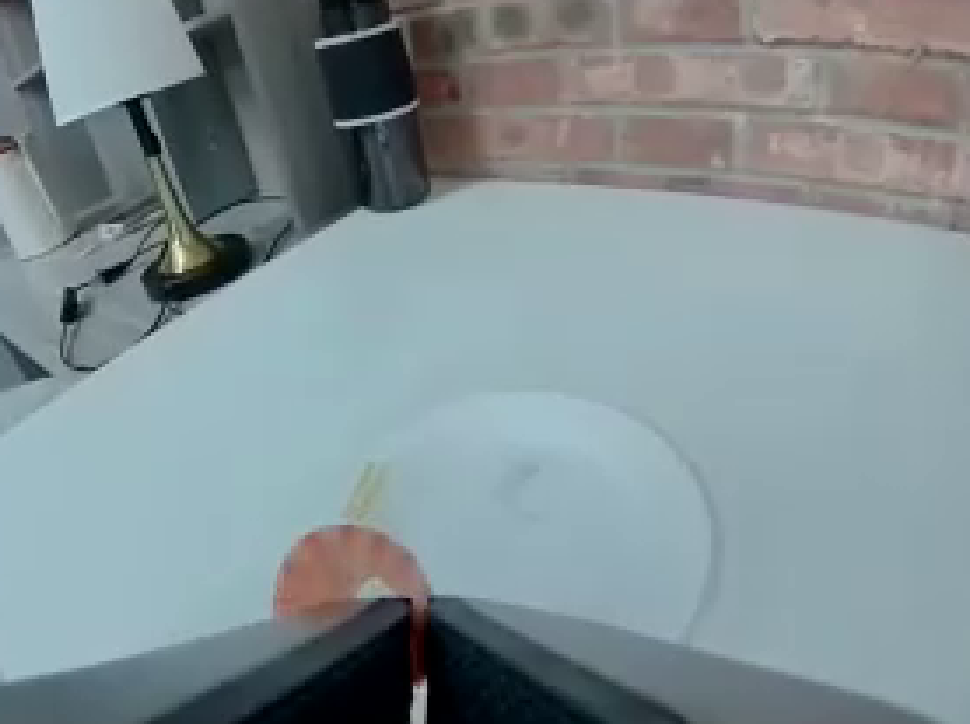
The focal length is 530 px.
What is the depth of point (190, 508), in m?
0.250
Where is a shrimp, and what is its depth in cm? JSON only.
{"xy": [341, 578], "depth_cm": 11.5}
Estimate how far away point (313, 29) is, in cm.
57.2
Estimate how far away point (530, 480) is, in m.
0.220
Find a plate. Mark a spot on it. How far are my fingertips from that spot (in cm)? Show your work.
Where the fingertips would meet: pixel (383, 591), depth ≈ 10.7 cm
Plate: pixel (551, 494), depth ≈ 21.2 cm
Ahead = object depth - fingertip depth = 21.2 - 10.7 = 10.5 cm
Right of the fingertips ≈ 6.3 cm
Down from the fingertips ≈ 1.0 cm
Straight-line distance = sqrt(ahead^2 + right^2 + down^2) = sqrt(10.5^2 + 6.3^2 + 1.0^2) = 12.3 cm
